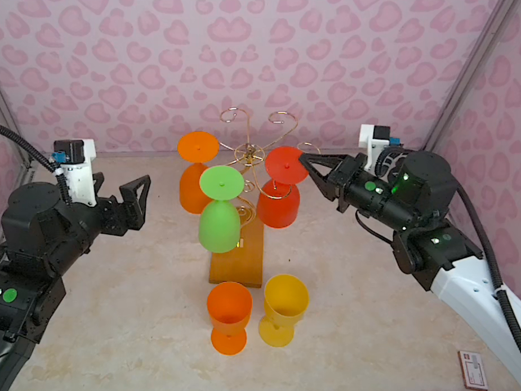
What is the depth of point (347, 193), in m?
0.645
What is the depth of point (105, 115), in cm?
116.0
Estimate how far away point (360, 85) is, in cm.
109.9
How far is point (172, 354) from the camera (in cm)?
86.6
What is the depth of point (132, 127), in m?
1.198
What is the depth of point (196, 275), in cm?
97.9
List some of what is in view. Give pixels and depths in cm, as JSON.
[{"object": "yellow wine glass", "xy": [285, 300], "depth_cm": 83.5}]
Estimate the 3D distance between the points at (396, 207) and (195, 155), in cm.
34.5
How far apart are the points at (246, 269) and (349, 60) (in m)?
0.573
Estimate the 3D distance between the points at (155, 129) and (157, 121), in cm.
3.0
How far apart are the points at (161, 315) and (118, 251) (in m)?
0.202
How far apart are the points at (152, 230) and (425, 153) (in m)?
0.674
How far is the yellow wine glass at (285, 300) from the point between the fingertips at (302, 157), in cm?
30.1
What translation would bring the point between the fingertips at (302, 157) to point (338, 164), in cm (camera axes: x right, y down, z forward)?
4.8, 1.5, -3.7
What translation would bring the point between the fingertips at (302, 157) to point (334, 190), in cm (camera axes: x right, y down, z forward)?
3.3, 5.6, -6.7
